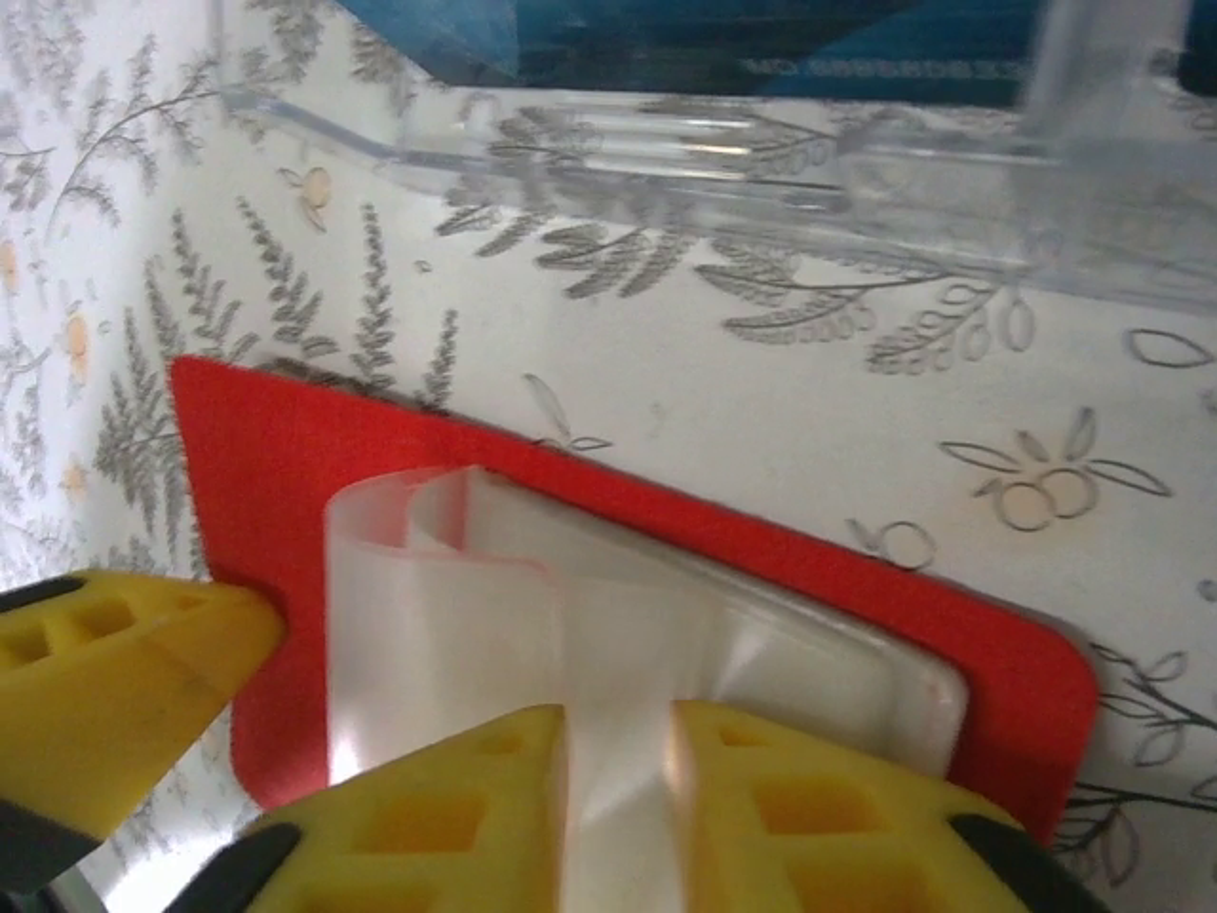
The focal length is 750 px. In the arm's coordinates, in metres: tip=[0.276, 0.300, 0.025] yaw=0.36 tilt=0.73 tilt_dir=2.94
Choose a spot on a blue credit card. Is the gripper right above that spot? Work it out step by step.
Blue credit card: pixel (927, 52)
Where the gripper would land: (645, 725)
Error right in the picture ≈ 0.036 m
Error up in the picture ≈ 0.073 m
Picture right, in the arm's axes = (cos(yaw), sin(yaw)) = (cos(0.36), sin(0.36)) = (0.936, 0.352)
Picture up, in the arm's axes = (-sin(yaw), cos(yaw)) = (-0.352, 0.936)
Move = error right · picture right + error up · picture up = 0.036 · (0.936, 0.352) + 0.073 · (-0.352, 0.936) = (0.008, 0.081) m
New position = tip + move = (0.276, 0.300) + (0.008, 0.081) = (0.284, 0.381) m
Length of the move = √(0.008² + 0.081²) = 0.081 m
Lined up (within 0.02 m)? 0.081 ≥ 0.02, so no
